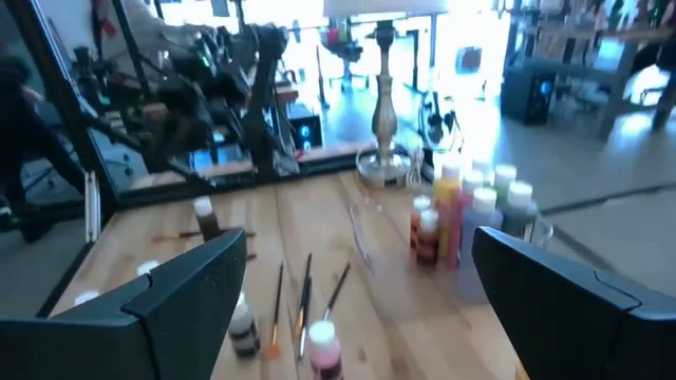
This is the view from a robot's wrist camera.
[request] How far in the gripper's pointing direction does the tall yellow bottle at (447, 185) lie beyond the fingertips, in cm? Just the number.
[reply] 37.9
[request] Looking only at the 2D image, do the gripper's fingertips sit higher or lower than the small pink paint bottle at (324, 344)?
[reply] higher
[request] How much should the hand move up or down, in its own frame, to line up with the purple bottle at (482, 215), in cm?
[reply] down by 12.6
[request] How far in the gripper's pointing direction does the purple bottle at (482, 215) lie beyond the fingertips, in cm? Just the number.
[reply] 28.9
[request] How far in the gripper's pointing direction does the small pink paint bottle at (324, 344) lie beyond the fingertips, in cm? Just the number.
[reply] 16.5
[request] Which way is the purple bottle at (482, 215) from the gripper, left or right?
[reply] right
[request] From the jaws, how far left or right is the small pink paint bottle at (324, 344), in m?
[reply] left by 0.022
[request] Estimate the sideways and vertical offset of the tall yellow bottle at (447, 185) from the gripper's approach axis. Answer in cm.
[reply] right by 15.3, down by 11.9
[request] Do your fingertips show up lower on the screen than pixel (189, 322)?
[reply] no
